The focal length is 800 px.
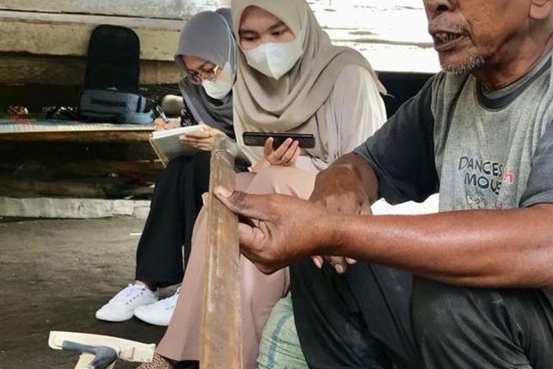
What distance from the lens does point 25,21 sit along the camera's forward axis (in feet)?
20.1

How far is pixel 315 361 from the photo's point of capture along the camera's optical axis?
191 cm

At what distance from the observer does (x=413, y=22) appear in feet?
22.3

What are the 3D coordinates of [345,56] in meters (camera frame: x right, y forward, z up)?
(0.26, 2.96, 0.47)

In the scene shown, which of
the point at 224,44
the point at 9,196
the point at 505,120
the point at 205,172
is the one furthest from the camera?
the point at 9,196

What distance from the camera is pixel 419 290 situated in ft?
4.85

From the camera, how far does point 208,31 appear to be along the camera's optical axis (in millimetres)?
3762

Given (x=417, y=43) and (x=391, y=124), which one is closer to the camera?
(x=391, y=124)

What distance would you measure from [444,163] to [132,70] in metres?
4.68

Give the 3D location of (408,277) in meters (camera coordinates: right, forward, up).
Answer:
(0.29, 1.74, -0.20)

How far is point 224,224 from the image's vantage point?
4.67ft

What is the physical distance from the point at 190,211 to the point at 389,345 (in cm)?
156

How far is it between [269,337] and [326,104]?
932mm

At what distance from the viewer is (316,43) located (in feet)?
9.88

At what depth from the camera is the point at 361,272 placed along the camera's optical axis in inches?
69.7

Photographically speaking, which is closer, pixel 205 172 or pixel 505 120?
pixel 505 120

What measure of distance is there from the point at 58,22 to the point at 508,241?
5.47m

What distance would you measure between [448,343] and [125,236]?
161 inches

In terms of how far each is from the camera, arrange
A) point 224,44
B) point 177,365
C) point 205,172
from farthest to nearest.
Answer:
1. point 224,44
2. point 205,172
3. point 177,365

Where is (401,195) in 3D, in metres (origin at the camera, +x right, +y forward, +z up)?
(0.32, 2.06, -0.03)

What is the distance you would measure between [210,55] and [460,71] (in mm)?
2241

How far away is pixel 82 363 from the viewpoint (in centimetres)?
163

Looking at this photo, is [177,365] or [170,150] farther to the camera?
[170,150]
